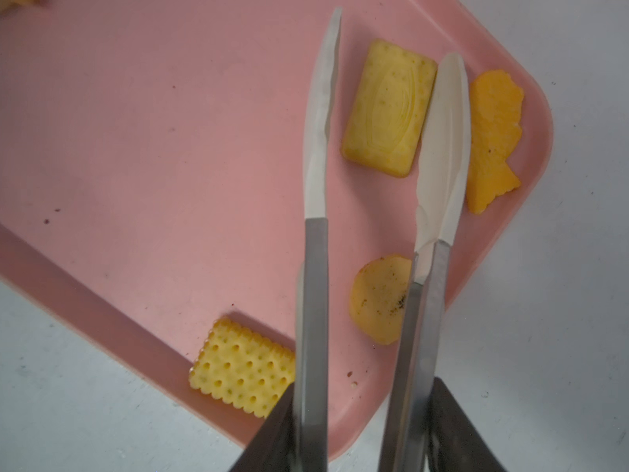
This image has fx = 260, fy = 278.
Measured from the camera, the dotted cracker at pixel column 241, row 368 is 12.8cm away.
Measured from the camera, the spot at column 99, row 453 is 14.0cm away.
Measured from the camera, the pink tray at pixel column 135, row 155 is 14.0cm away.
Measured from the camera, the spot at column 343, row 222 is 13.9cm away.
